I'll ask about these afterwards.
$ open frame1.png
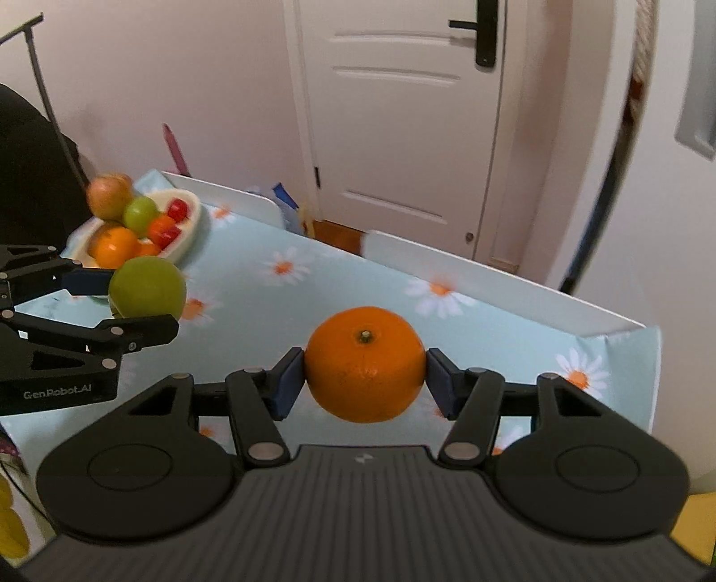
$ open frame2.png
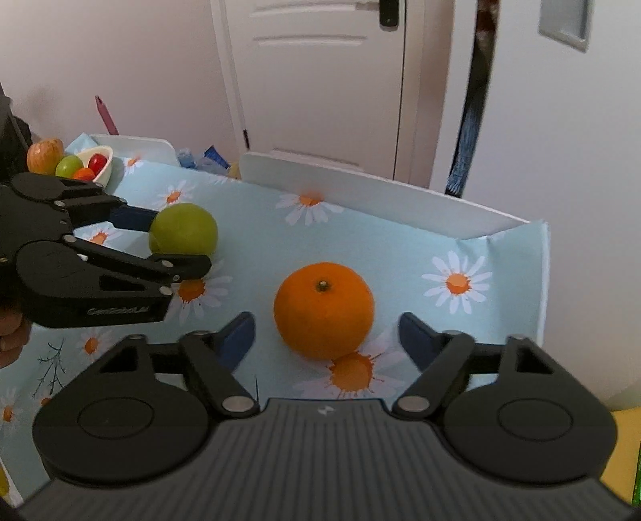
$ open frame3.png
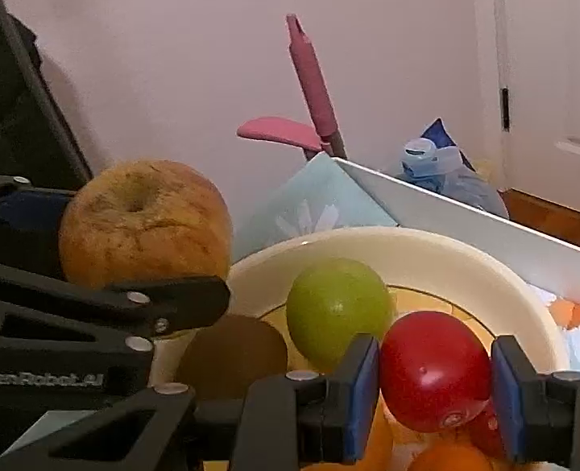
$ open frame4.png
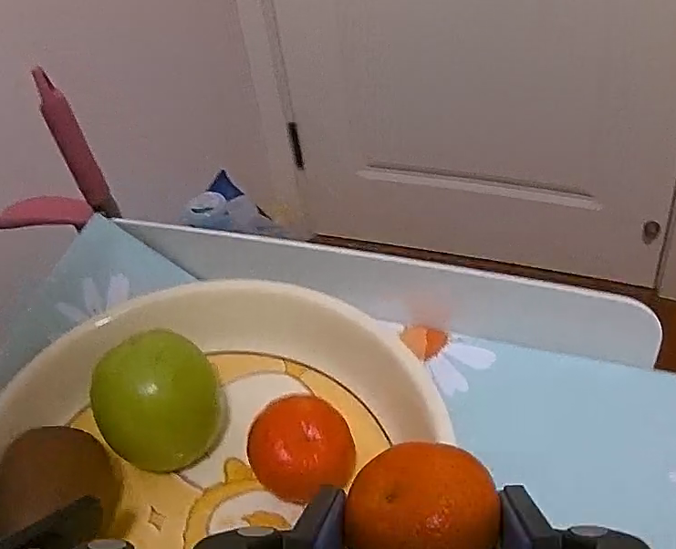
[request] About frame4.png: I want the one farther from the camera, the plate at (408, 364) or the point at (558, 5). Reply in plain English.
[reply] Between the point at (558, 5) and the plate at (408, 364), the one that lies farther from the camera is the point at (558, 5).
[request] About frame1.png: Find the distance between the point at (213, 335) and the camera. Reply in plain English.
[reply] The estimated depth of the point at (213, 335) from the camera is 27.1 centimetres.
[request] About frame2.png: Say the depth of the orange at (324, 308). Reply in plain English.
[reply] In camera coordinates, the orange at (324, 308) has a depth of 15.2 centimetres.
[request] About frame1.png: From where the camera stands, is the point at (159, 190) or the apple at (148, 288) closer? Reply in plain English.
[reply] The point at (159, 190) and the apple at (148, 288) differ in depth, and the closer of them is the apple at (148, 288).
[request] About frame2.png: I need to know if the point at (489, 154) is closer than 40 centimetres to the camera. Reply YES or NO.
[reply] YES
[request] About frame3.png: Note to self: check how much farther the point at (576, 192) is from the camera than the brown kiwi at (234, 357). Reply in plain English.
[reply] Relative to the brown kiwi at (234, 357), the point at (576, 192) is further back by 104.9 centimetres.
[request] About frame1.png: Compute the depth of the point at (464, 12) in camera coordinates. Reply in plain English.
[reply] The estimated depth of the point at (464, 12) from the camera is 73.9 centimetres.
